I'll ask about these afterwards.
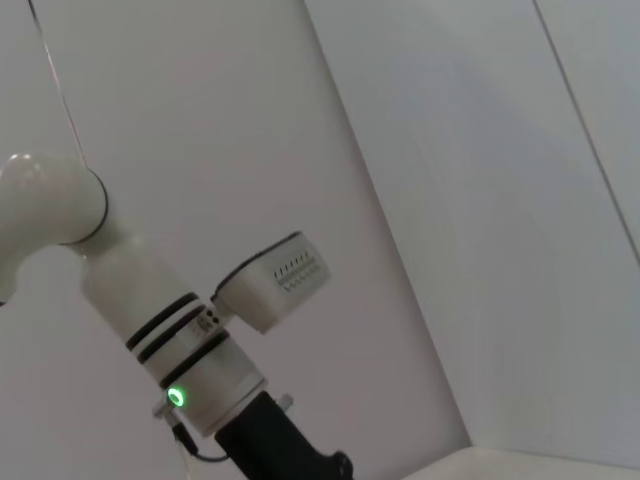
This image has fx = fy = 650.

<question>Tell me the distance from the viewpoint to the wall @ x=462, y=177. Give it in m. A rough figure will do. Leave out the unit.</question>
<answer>0.78</answer>
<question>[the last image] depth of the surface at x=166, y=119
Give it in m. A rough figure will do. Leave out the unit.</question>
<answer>0.93</answer>
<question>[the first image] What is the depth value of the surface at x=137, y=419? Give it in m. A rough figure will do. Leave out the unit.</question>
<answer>0.85</answer>
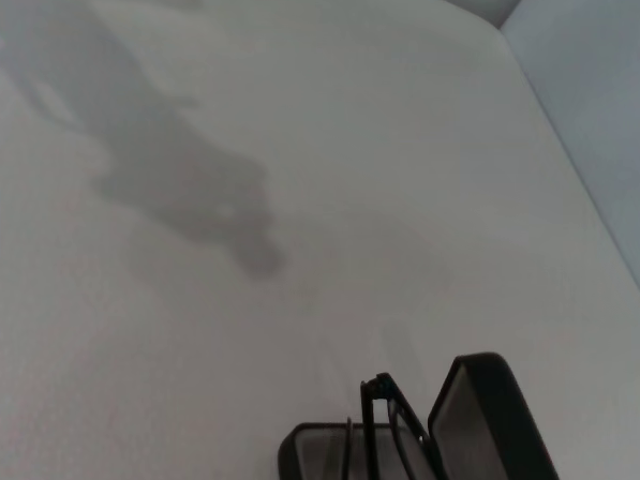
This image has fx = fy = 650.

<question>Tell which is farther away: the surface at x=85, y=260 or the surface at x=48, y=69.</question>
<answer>surface at x=48, y=69</answer>
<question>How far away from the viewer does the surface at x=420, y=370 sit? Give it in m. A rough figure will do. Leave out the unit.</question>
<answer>0.30</answer>
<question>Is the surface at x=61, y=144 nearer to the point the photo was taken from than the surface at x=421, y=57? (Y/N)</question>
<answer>Y.</answer>
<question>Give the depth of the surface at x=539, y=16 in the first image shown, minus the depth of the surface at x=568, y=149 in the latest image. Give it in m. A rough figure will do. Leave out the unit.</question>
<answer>0.09</answer>
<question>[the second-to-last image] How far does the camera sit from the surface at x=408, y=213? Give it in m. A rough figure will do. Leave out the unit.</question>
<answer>0.95</answer>
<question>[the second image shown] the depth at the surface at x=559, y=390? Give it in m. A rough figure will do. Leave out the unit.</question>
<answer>0.34</answer>
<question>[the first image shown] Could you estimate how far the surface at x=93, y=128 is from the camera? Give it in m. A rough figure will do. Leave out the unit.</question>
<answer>0.89</answer>
